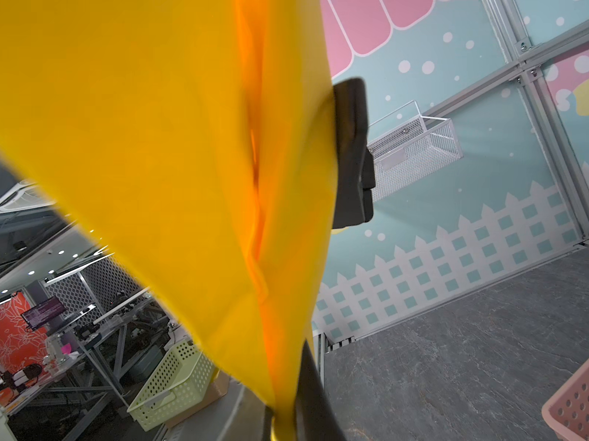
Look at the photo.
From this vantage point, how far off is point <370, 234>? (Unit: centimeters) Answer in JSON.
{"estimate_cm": 72.1}
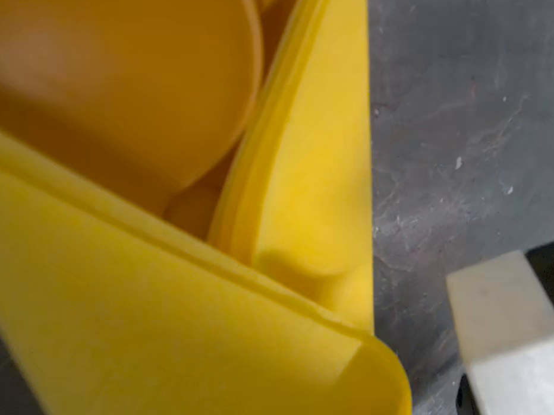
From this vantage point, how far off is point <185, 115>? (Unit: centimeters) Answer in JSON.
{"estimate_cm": 7.4}
